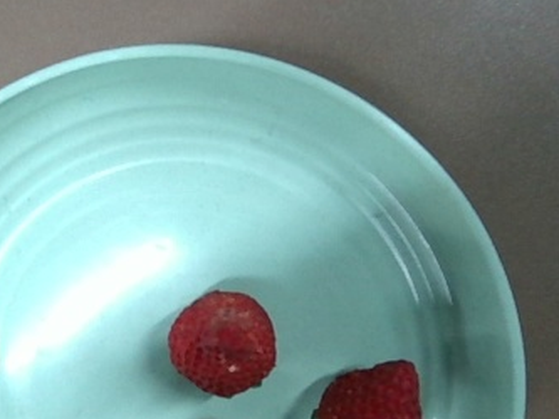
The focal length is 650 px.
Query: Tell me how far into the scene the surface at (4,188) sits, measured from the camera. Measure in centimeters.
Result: It's roughly 18.8 centimeters from the lens.
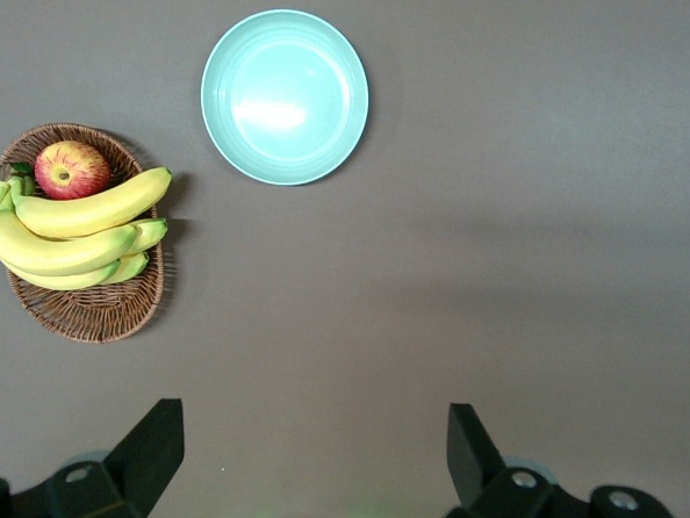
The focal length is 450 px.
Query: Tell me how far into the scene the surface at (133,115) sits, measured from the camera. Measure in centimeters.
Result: It's roughly 55.7 centimeters from the lens.
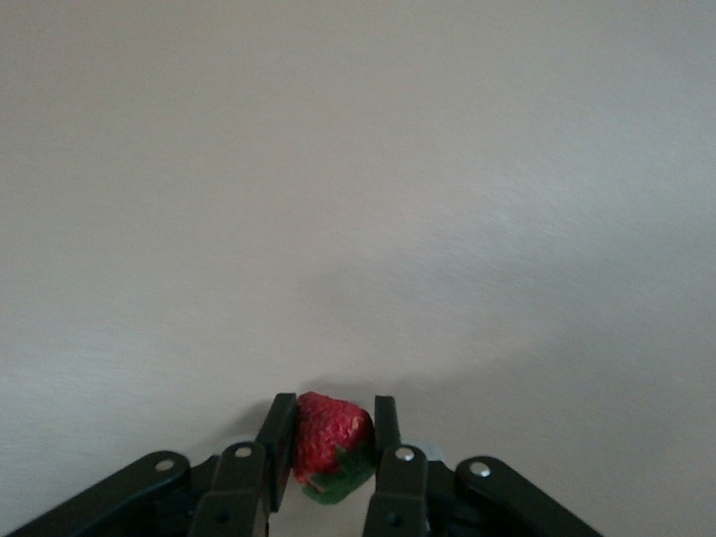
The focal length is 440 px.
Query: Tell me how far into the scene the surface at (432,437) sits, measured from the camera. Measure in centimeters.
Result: It's roughly 17.9 centimeters from the lens.
